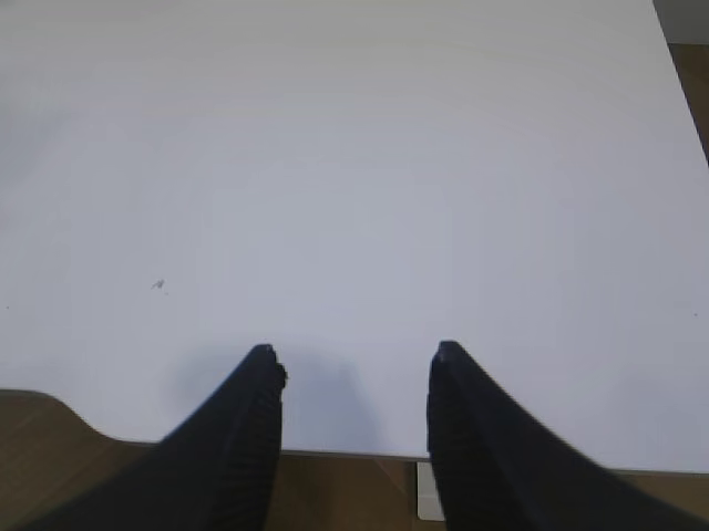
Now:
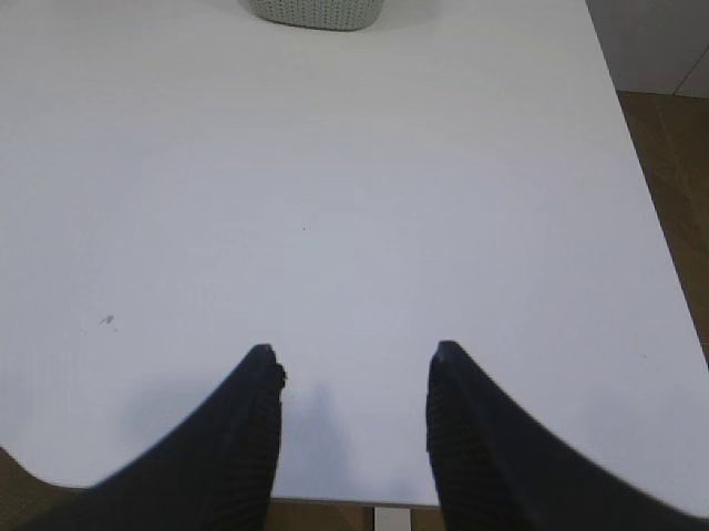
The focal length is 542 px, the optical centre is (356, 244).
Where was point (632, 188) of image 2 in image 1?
[683, 142]
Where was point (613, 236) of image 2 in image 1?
[662, 192]
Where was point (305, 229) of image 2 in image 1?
[344, 193]
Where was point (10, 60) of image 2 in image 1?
[53, 34]
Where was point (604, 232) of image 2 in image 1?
[653, 188]
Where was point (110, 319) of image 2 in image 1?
[161, 283]
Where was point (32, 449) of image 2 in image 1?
[94, 405]
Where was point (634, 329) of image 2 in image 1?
[684, 286]
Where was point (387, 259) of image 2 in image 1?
[427, 221]
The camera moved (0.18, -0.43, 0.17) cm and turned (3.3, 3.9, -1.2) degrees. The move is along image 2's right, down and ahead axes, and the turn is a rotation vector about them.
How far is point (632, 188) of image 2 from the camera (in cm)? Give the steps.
In image 1: (683, 142)
Lens distortion: small
Corrected for the turn = (683, 142) rotated by (-3.3, -3.9, 1.2) degrees = (634, 183)
Shift in y = 183 - 188 = -5 px, too small to triangulate
Depth by eye: about 43.9 cm
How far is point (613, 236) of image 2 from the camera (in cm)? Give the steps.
In image 1: (662, 192)
Lens distortion: small
Corrected for the turn = (662, 192) rotated by (-3.3, -3.9, 1.2) degrees = (615, 230)
Shift in y = 230 - 236 = -6 px, too small to triangulate
Depth by eye: about 41.1 cm
